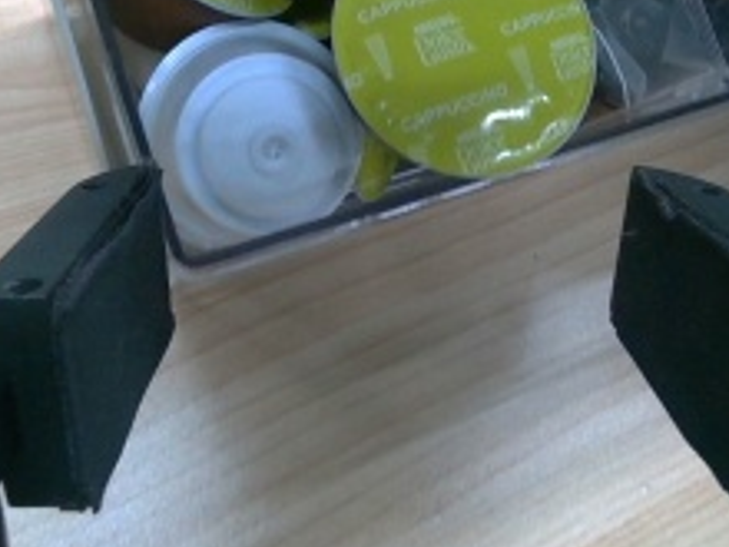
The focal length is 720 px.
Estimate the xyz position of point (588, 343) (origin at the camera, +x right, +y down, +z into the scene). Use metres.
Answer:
(0.065, 0.020, 0.212)

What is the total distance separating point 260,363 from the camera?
19.6cm

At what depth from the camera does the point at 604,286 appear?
222 millimetres

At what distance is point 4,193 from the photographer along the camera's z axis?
213mm

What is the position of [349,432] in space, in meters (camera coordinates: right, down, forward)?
(-0.004, 0.041, 0.190)

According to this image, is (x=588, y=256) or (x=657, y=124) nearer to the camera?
(x=657, y=124)

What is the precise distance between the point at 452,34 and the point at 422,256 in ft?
0.31

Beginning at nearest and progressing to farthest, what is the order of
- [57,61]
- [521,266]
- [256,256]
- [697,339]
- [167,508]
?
[697,339] → [256,256] → [167,508] → [521,266] → [57,61]

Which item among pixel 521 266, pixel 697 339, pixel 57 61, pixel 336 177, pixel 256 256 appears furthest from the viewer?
pixel 57 61

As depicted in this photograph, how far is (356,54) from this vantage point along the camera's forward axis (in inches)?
5.12

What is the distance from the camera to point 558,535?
0.18 m

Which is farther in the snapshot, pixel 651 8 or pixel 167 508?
pixel 651 8

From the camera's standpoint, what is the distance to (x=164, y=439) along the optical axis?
7.20 inches

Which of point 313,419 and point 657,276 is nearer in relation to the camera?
point 657,276

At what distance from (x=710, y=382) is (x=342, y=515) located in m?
0.11

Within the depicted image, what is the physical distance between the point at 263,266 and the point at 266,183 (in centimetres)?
7.5

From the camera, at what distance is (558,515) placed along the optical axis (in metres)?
0.18

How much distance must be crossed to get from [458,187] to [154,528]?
108 millimetres

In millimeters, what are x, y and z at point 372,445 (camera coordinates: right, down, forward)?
(2, 44, 189)

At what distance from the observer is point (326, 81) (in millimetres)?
142

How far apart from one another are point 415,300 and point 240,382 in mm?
56

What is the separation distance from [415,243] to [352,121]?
0.274ft

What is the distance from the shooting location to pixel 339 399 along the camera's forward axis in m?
0.19
